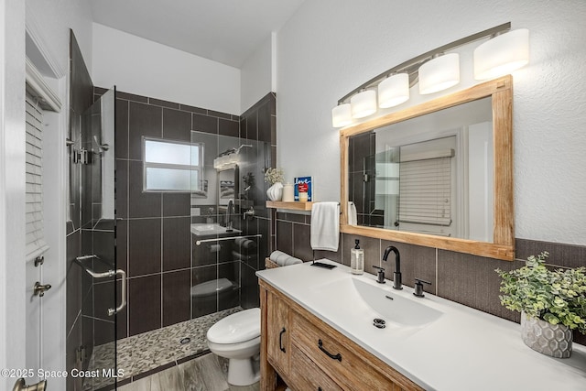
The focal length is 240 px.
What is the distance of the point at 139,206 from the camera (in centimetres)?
236

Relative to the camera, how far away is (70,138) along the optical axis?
1453 mm

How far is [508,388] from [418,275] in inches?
23.5

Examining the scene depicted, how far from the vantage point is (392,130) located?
1.29 m

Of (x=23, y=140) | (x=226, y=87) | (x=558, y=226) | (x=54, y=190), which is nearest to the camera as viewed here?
(x=23, y=140)

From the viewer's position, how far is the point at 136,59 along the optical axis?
2.38 m

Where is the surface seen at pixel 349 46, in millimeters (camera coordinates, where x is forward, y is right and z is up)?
(1545, 362, 960)

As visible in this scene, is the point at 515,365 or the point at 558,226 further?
the point at 558,226

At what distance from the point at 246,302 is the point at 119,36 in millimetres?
2854

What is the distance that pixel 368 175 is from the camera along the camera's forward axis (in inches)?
56.7

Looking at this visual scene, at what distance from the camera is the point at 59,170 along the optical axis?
126 cm

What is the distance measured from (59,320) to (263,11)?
2.53 m

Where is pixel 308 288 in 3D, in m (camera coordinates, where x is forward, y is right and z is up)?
(1.21, 0.08, -0.47)

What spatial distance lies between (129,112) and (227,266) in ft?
5.80

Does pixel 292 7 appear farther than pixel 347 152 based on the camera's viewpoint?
Yes

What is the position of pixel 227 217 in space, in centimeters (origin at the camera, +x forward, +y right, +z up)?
(226, -62, -21)

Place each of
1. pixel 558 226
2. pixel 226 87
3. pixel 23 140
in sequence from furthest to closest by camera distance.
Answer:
pixel 226 87 > pixel 558 226 > pixel 23 140

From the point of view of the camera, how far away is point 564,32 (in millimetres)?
773

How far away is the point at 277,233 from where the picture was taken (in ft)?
7.32

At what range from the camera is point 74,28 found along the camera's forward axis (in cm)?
158

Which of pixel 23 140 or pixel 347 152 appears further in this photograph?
pixel 347 152

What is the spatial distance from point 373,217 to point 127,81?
8.49 feet

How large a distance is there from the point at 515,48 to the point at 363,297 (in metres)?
1.18
